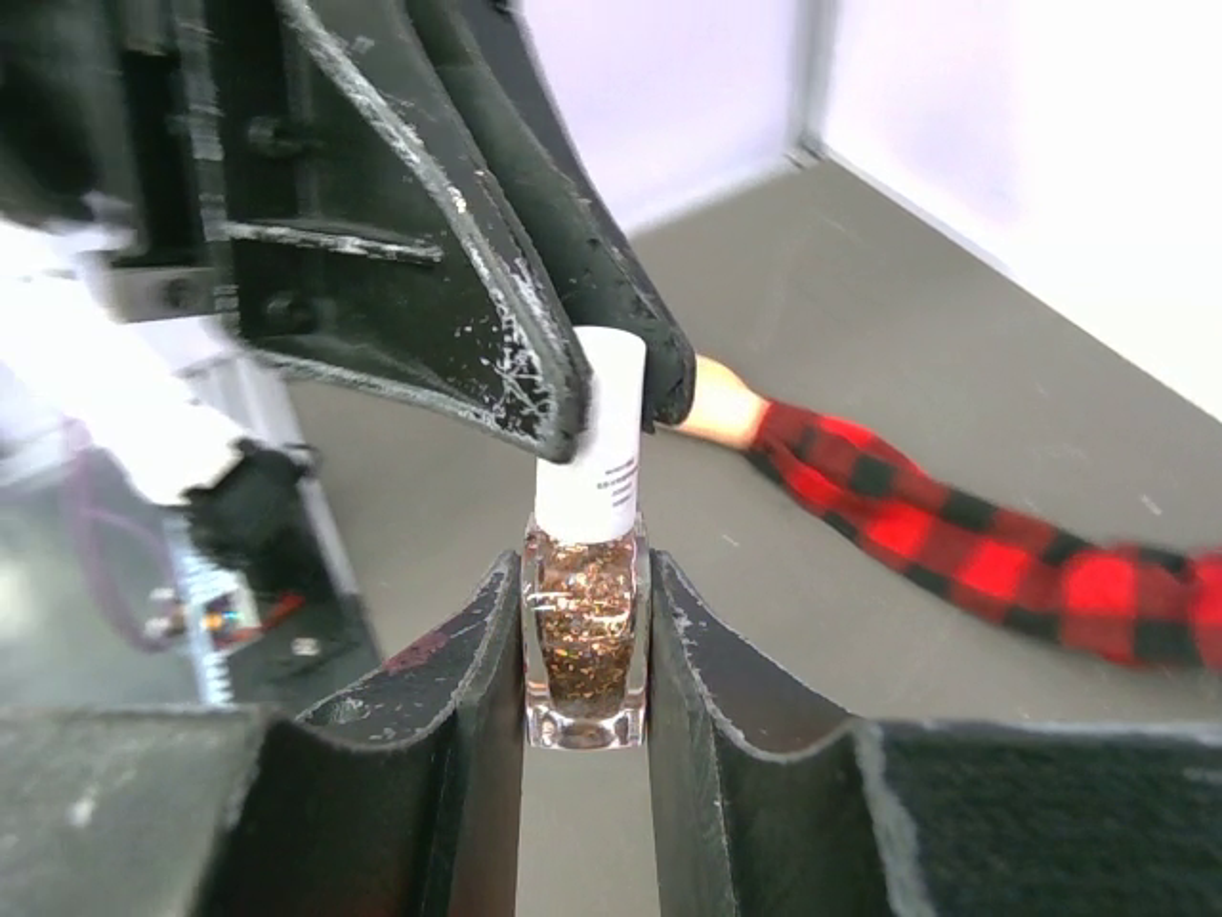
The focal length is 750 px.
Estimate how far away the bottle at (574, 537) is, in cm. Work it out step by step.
Physical span ≈ 1.9 cm
Endpoints: (526, 537), (642, 537)
Span in the image = 642 − 526 = 116 px
Depth = focal length × physical span / span in the image = 750 × 1.9 / 116 = 12.3 cm
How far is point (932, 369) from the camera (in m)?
0.700
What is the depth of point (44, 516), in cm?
70.0
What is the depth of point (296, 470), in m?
0.557
